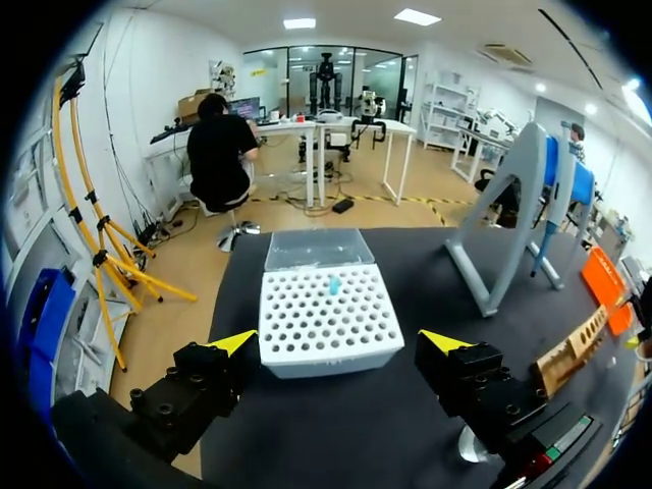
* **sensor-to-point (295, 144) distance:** 3.363m
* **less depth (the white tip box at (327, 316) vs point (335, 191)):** The white tip box at (327, 316)
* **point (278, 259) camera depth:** 0.319m
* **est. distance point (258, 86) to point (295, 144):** 2.584m
